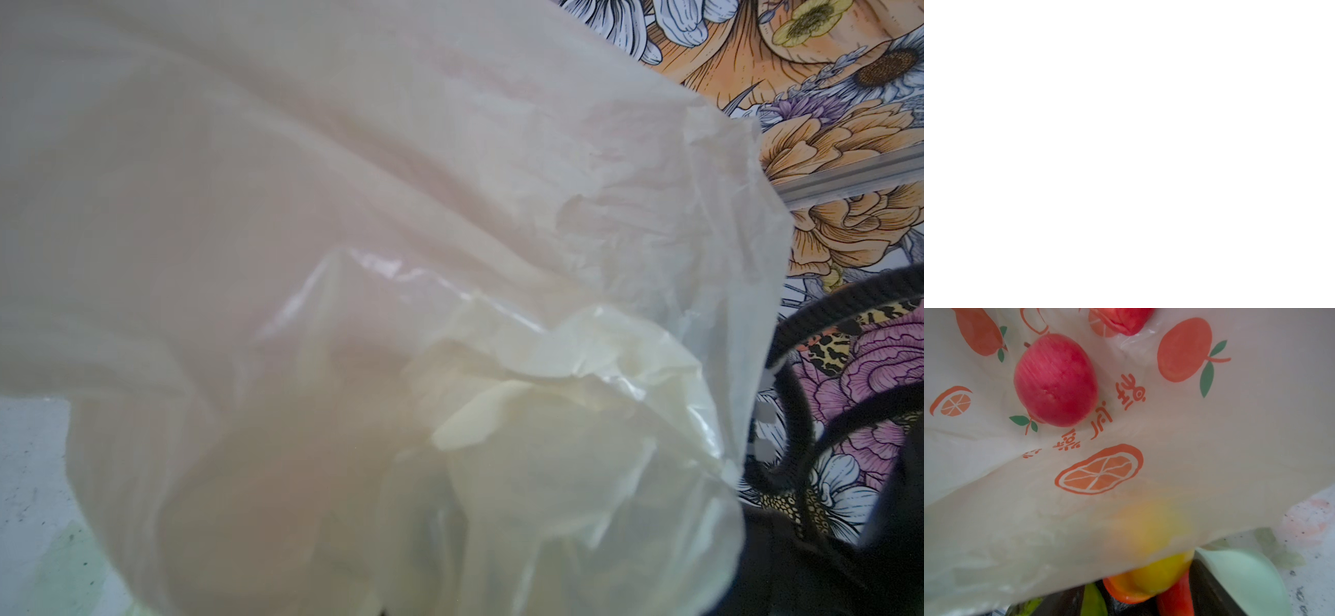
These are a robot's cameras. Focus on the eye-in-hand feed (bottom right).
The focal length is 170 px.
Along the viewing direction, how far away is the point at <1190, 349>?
approximately 13.9 centimeters
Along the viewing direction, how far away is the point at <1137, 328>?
approximately 12.9 centimeters
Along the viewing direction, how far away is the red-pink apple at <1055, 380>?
approximately 12.1 centimeters
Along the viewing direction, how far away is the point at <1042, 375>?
approximately 12.1 centimeters
